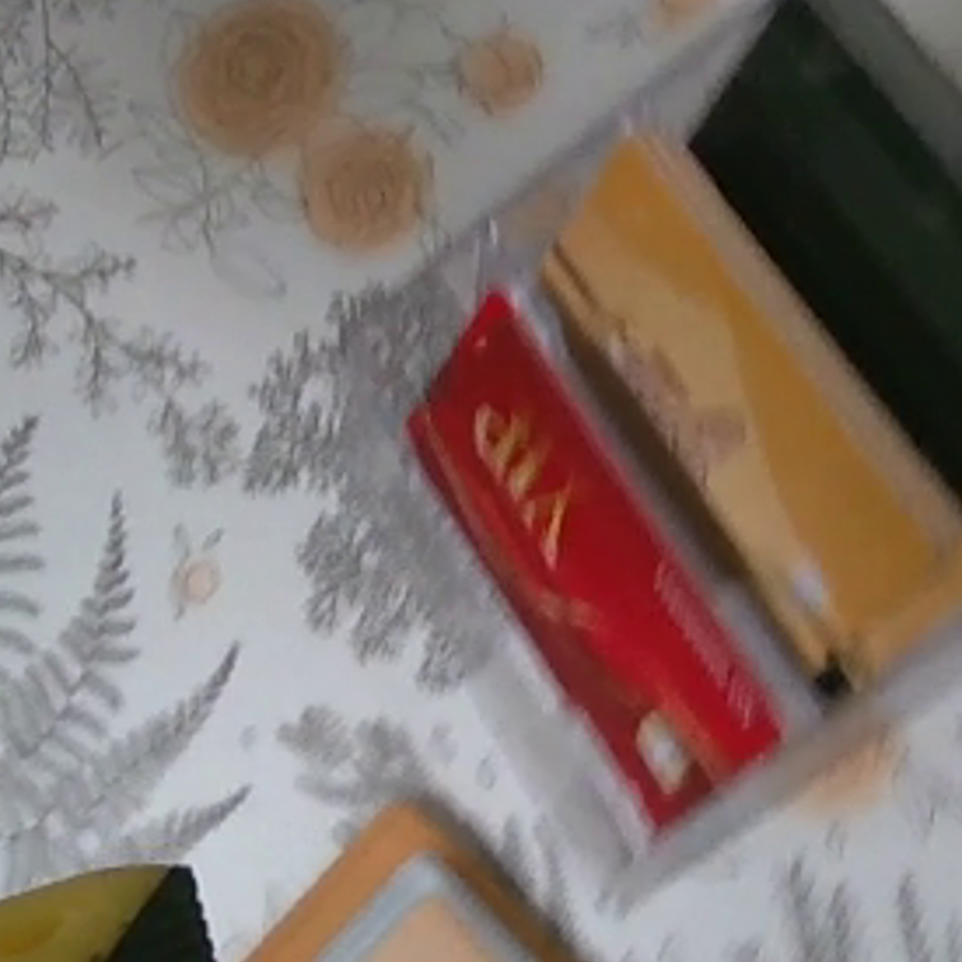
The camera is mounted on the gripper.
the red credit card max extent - 9 centimeters
